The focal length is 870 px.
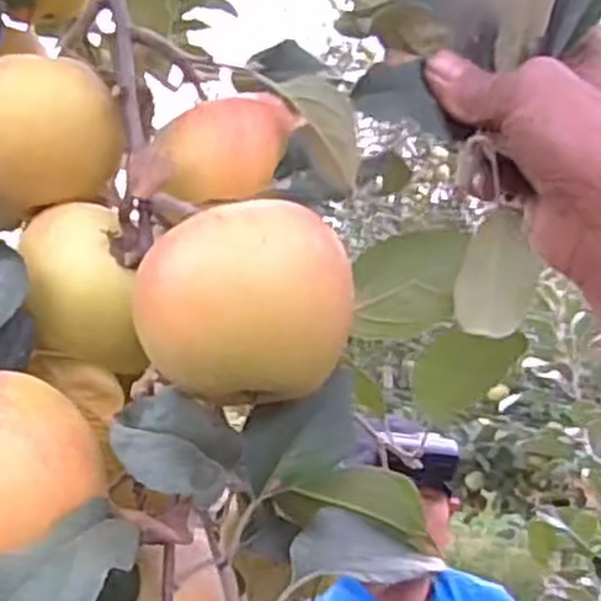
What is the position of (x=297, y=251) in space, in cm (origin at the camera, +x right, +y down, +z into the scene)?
(-0.1, -1.6, 27.8)

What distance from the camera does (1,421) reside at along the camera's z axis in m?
0.264

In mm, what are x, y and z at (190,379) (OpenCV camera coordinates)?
(-36, 26, 284)

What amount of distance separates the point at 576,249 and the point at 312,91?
0.116 m

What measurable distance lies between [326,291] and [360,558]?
0.126 meters

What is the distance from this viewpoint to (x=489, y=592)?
3.684 feet

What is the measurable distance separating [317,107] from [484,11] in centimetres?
8.3

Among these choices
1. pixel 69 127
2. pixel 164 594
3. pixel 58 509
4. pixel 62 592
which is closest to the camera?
pixel 62 592

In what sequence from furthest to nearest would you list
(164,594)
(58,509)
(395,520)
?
(395,520) > (164,594) > (58,509)

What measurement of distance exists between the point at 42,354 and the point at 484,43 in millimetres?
223

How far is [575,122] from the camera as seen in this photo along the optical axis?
31.0cm

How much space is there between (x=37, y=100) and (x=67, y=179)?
0.034 metres

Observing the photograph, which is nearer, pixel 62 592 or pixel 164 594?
pixel 62 592

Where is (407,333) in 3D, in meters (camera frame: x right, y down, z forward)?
(0.045, 0.014, 0.379)

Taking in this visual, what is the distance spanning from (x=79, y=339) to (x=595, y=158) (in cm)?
20.3

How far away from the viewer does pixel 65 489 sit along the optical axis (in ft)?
0.886

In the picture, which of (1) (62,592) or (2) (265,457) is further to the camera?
(2) (265,457)

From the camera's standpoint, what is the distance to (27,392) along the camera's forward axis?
27.9 centimetres

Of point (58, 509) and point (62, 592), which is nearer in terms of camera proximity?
point (62, 592)

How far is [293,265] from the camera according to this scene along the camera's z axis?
277 mm

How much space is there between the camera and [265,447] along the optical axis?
12.60 inches

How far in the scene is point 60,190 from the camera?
355mm

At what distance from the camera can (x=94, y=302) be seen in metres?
0.334
